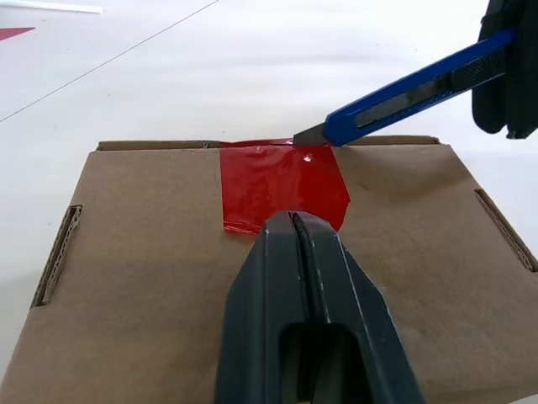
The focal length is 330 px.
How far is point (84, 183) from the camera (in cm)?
12.1
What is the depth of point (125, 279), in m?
0.094
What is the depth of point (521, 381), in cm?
7.9
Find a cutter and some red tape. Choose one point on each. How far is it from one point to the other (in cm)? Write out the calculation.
Cutter: at (416, 87), depth ≈ 13.5 cm
Red tape: at (282, 180), depth ≈ 12.5 cm
Difference in the image plane ≈ 6.8 cm
Depth difference = 13.5 - 12.5 = 1.0 cm
Total distance = √(difference in the image plane² + depth difference²) = √(6.8² + 1.0²) = 6.9 cm
